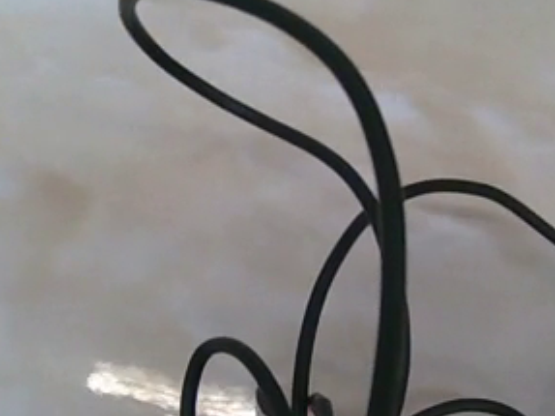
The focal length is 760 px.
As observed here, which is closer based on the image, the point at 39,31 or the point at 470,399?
the point at 470,399

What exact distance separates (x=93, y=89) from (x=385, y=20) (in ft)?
0.16

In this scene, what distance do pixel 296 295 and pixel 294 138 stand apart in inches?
1.00

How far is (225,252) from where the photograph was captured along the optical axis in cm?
12.1

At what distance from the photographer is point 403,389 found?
0.11 meters

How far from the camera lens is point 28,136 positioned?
0.428 feet

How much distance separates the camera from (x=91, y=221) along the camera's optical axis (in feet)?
0.41

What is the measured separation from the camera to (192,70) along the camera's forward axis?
0.13 metres

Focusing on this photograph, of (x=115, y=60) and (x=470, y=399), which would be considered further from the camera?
(x=115, y=60)

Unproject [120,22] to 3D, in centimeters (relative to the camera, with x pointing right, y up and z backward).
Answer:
(-2.6, 3.1, -13.4)

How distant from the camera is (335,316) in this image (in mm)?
116

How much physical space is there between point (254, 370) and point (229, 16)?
0.06 metres

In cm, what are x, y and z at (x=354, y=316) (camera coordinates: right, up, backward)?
(1.2, -1.7, -11.6)

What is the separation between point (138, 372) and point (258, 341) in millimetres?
19

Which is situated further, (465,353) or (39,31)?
(39,31)

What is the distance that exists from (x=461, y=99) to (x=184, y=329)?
0.06 m

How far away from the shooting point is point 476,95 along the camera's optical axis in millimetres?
123

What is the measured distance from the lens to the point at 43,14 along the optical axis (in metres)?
0.14

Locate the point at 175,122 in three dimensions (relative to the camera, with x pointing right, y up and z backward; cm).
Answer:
(-1.7, 1.4, -12.8)

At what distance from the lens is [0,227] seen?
127mm
